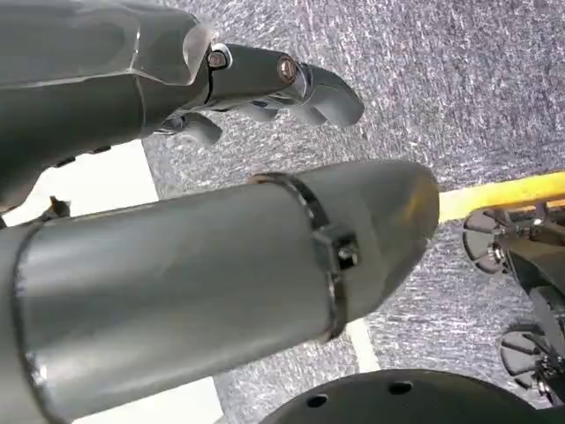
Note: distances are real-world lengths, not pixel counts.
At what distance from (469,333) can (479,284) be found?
77 mm

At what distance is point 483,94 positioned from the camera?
486mm

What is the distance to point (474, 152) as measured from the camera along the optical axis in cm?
50.5

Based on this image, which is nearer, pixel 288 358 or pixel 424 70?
pixel 424 70

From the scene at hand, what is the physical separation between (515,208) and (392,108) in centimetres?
20.7

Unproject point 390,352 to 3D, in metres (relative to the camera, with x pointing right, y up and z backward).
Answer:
(0.179, -0.235, -0.647)

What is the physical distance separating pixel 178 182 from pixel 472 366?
694 mm

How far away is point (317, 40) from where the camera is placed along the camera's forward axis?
61.5cm

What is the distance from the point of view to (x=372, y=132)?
0.586 meters

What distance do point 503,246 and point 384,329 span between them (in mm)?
276

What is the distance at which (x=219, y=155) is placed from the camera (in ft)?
2.639

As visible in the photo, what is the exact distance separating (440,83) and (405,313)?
34.5 cm

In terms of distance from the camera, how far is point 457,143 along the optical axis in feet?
1.691

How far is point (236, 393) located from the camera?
3.086ft

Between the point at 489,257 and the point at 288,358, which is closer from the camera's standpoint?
the point at 489,257

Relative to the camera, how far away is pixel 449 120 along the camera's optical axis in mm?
516

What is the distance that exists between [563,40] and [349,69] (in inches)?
10.23

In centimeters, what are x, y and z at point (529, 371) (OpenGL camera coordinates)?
(31.6, -20.5, -50.7)

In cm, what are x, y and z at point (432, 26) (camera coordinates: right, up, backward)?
(19.3, 24.1, -50.8)

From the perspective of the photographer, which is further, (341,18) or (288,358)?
(288,358)

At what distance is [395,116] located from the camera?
559 millimetres
